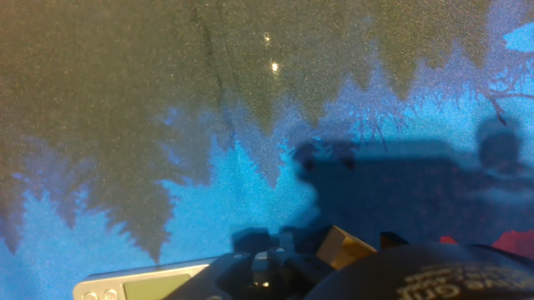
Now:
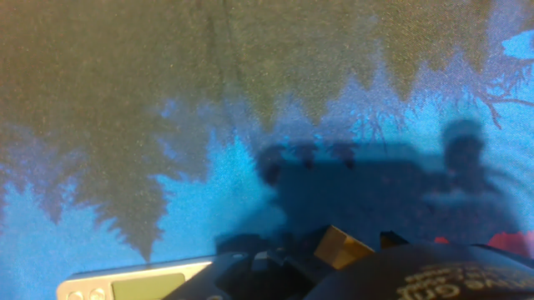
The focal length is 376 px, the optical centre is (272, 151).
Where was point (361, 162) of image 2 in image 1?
[361, 162]
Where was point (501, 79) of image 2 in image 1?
[504, 74]
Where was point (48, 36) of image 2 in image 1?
[57, 52]
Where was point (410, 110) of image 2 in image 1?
[409, 109]
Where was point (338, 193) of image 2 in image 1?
[339, 194]
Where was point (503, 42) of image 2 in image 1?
[505, 36]
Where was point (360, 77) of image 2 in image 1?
[357, 78]
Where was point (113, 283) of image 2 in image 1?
[124, 284]
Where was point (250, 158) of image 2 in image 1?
[251, 162]
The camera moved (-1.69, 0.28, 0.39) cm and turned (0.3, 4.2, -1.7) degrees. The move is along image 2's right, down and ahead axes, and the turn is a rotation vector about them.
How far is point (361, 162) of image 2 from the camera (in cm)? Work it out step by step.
Match in image 1: (361, 162)
Lens distortion: small
With the camera's turn undone = (361, 162) rotated by (-0.3, -4.2, 1.7) degrees = (332, 166)
Parallax in x = 332 - 361 = -29 px
Pixels from centre = 332 - 272 = 60 px
Depth = (focal length · move right - pixels from centre · move ahead) / parallax = (376 · (-1.69) - 60 · 0.39) / (-29) = (-635.44 - 23.4) / (-29) = -658.84 / (-29) = 22.7 cm
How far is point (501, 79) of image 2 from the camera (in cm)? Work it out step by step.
Match in image 1: (504, 74)
Lens distortion: small
With the camera's turn undone = (504, 74) rotated by (-0.3, -4.2, 1.7) degrees = (469, 85)
Parallax in x = 469 - 501 = -32 px
Pixels from centre = 469 - 272 = 197 px
Depth = (focal length · move right - pixels from centre · move ahead) / parallax = (376 · (-1.69) - 197 · 0.39) / (-32) = (-635.44 - 76.83) / (-32) = -712.27 / (-32) = 22.3 cm
